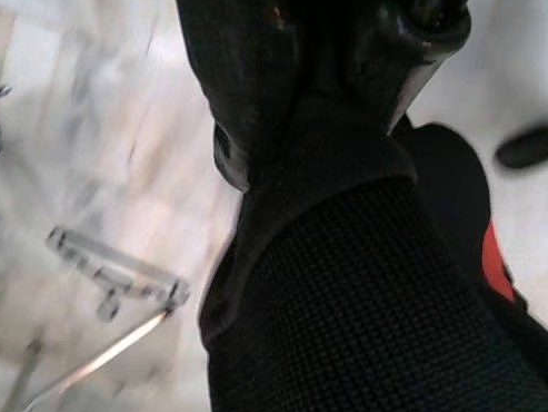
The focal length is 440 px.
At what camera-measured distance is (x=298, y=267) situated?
0.060 m

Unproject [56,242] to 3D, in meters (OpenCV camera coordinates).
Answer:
(-0.500, 0.083, 1.024)

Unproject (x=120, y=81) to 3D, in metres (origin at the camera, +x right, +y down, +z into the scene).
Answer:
(-0.300, -0.242, 0.881)

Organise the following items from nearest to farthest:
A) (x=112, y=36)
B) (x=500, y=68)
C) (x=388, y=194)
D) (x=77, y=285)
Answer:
(x=388, y=194)
(x=500, y=68)
(x=112, y=36)
(x=77, y=285)

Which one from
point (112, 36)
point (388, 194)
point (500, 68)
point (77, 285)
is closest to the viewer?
point (388, 194)

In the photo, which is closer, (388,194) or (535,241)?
(388,194)

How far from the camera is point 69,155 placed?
95.1cm

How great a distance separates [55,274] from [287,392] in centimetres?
113.1

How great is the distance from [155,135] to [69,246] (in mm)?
350

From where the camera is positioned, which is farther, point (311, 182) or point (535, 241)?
point (535, 241)

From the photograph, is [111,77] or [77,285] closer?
[111,77]

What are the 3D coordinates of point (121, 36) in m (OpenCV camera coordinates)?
(-0.289, -0.322, 0.858)

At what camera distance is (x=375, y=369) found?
5.5 centimetres

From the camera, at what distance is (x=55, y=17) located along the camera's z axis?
87.6 cm

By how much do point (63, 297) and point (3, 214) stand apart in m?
0.238

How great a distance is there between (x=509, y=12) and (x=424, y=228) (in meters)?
0.765

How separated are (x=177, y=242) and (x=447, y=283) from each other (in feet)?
3.028

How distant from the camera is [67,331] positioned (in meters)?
1.100

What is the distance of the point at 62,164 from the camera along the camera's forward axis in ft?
3.153

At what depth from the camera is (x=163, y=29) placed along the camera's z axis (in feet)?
2.749

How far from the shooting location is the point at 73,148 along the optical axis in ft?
3.096

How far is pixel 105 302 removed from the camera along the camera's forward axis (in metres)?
1.039

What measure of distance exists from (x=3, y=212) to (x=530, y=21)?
111.3 centimetres
